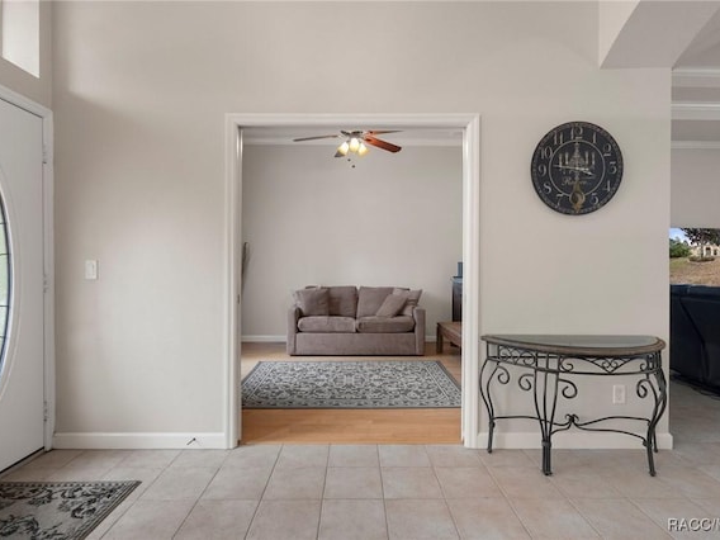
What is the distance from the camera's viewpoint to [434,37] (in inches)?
113

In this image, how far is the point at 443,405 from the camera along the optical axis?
378cm

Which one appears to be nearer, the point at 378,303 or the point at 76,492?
the point at 76,492

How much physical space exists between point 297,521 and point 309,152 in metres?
5.52

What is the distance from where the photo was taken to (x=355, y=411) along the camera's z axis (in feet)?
11.9

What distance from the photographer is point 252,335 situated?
6712 millimetres

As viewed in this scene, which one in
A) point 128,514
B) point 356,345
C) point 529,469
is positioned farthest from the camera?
point 356,345

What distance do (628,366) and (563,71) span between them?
199 cm

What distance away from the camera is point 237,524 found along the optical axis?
2.03m

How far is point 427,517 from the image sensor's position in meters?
2.09

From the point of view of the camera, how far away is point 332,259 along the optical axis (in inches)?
263

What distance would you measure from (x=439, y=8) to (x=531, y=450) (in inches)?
116

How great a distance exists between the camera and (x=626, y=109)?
288 cm

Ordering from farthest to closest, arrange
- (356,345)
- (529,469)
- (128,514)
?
(356,345) > (529,469) > (128,514)

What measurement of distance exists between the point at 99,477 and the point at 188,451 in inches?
19.6

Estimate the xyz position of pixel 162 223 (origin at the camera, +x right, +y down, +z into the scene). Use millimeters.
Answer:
(-1285, -301, 2840)

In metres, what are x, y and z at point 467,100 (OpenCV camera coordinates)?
(0.70, -1.11, 2.87)

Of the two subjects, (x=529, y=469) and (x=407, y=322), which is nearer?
(x=529, y=469)

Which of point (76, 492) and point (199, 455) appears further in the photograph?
point (199, 455)

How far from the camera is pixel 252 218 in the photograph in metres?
6.71

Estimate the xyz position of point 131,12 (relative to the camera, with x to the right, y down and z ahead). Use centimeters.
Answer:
(-148, -167, 282)

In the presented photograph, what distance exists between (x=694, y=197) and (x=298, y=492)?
24.2 ft

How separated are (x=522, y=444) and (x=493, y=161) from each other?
1856 mm
